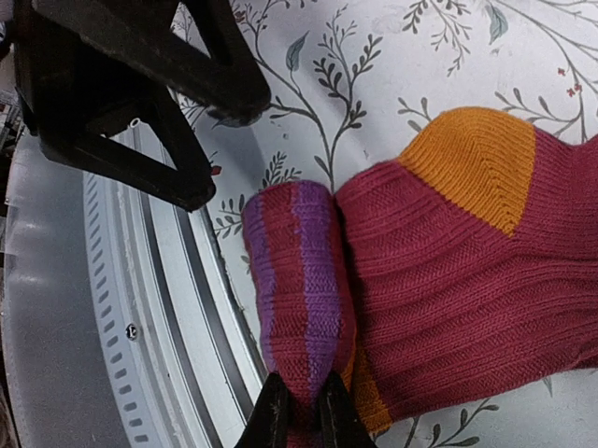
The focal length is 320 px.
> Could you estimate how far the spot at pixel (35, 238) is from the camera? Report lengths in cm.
It's about 30.5 cm away.
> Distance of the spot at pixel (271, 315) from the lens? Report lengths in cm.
Its depth is about 8.9 cm.
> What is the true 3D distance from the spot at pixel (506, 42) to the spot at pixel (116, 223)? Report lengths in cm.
About 25.2 cm.
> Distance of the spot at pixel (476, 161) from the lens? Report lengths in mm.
Around 88 mm.
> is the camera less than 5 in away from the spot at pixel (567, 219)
yep
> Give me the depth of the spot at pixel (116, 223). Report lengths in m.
0.199 m.
